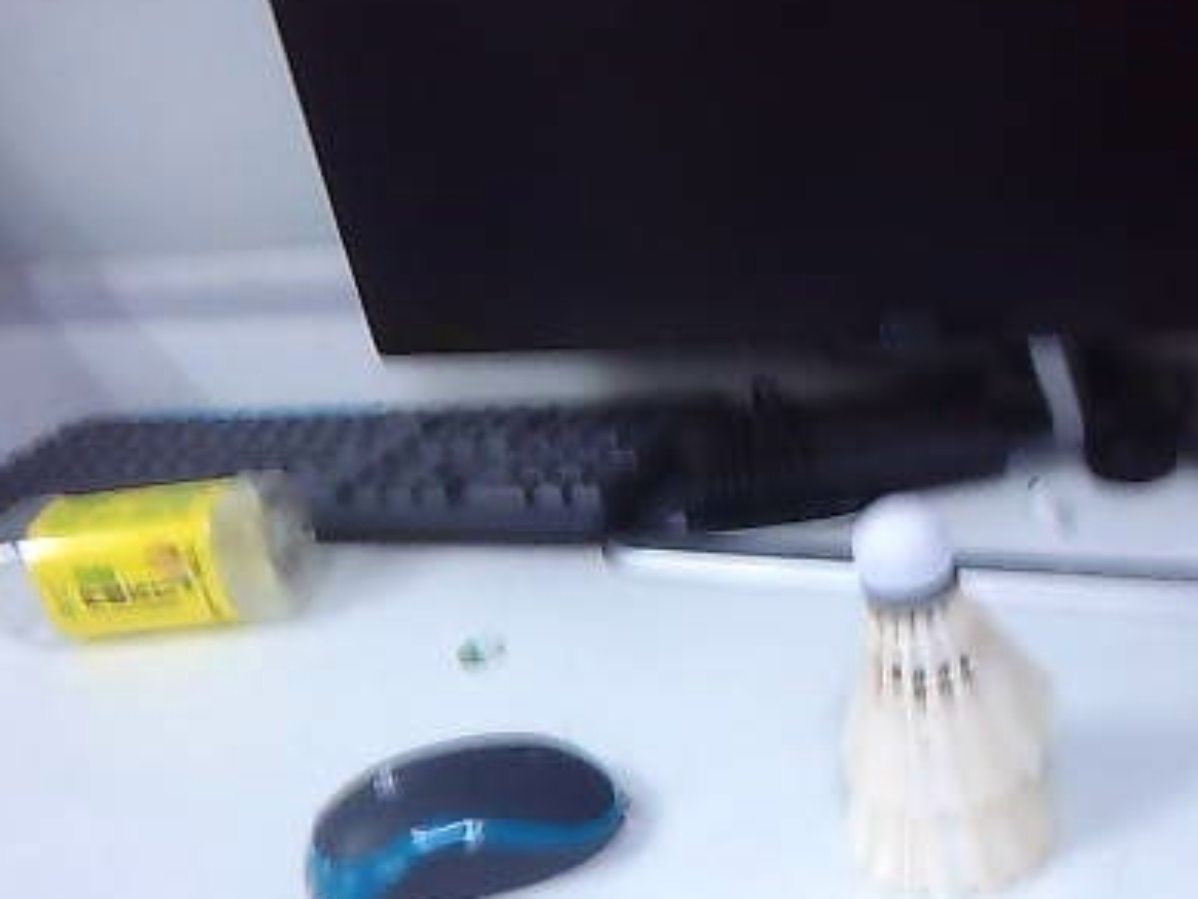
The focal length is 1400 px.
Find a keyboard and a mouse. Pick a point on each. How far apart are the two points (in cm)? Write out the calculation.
Keyboard: pixel (480, 474), depth ≈ 66.5 cm
Mouse: pixel (455, 823), depth ≈ 41.9 cm
Difference across the image ≈ 13.5 cm
Depth difference = 66.5 − 41.9 = 24.6 cm
Straight-line distance = √(difference across the image² + depth difference²) = √(13.5² + 24.6²) = 28.1 cm
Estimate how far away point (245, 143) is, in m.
0.764
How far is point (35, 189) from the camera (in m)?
0.842
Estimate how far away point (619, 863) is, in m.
0.434
